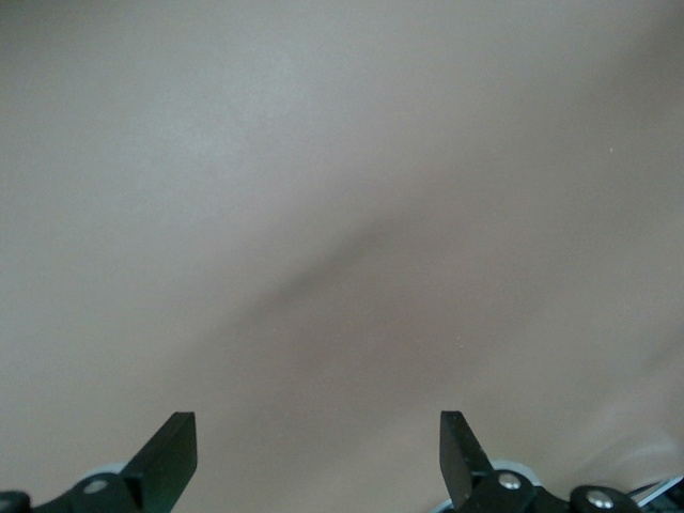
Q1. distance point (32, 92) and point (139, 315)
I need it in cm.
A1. 27.2

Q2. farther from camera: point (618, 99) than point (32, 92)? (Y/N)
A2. Y.

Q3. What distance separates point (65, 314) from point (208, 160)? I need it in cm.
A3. 25.6

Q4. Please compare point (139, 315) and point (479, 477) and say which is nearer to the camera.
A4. point (479, 477)

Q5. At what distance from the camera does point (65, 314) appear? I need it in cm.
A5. 49.8

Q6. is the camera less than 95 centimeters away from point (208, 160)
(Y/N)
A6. Y.

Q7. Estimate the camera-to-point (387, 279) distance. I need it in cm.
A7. 56.1

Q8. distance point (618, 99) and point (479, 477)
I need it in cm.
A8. 62.7

